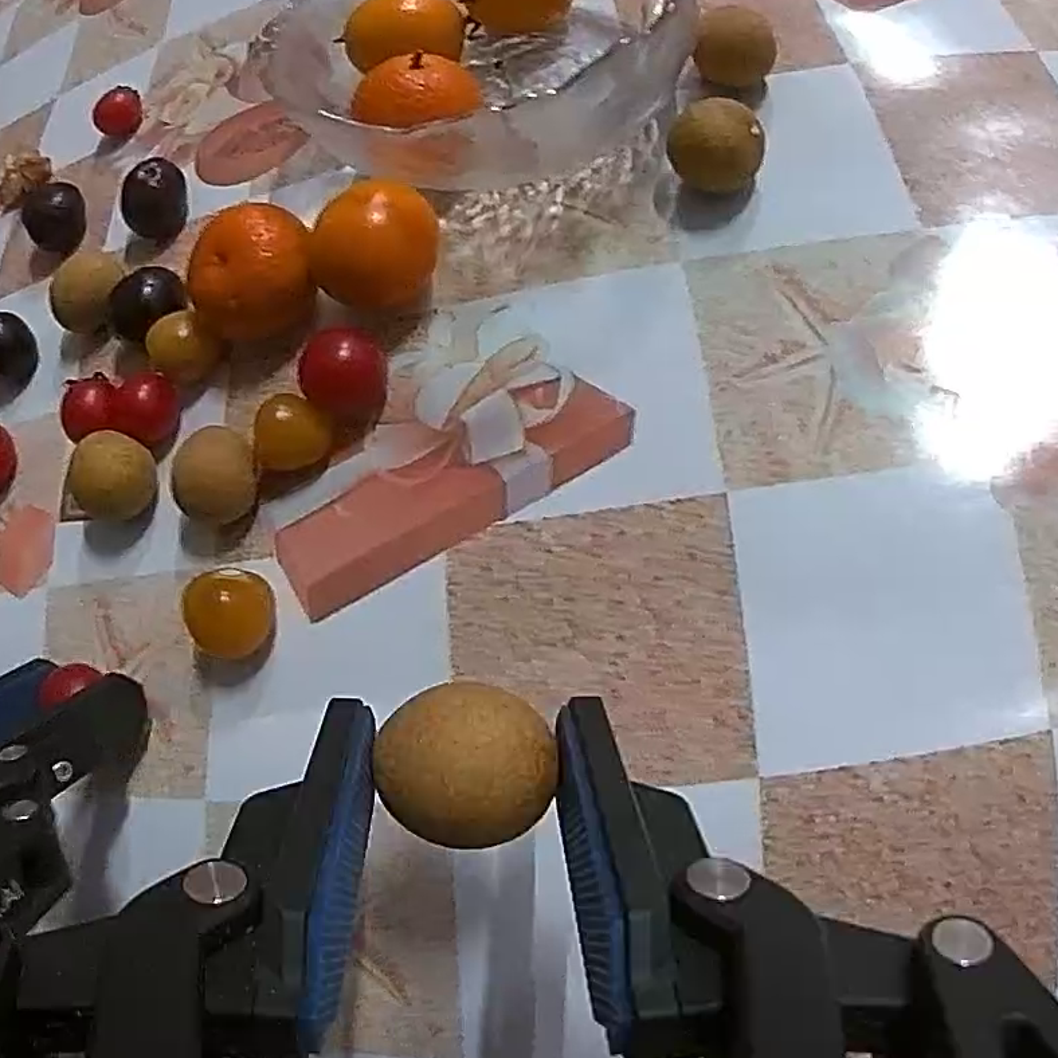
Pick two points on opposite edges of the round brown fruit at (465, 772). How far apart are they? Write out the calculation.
Physical size ~ 2.4 cm
Endpoints: (465, 680), (465, 850)
Size in pixels = 850 - 680 = 170 px
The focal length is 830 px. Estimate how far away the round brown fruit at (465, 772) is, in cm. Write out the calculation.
Depth = focal length * physical size / size in pixels = 830 * 2.4 / 170 = 11.7 cm
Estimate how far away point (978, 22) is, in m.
0.190
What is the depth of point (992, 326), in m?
0.167
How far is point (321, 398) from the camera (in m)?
0.203
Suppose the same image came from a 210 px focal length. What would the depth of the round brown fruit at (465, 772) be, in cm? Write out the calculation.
Depth = focal length * physical size / size in pixels = 210 * 2.4 / 170 = 3.0 cm
